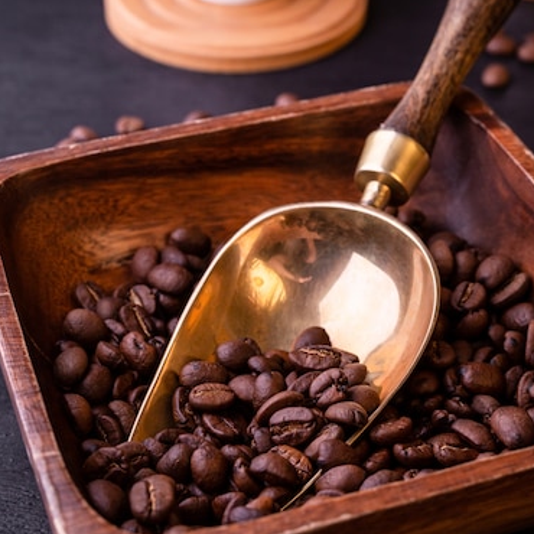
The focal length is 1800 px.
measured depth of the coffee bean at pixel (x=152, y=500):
43 cm
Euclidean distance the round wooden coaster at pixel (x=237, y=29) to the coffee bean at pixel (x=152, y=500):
24 cm
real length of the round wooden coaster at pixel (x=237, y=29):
9 cm
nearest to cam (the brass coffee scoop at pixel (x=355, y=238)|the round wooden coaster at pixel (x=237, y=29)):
the brass coffee scoop
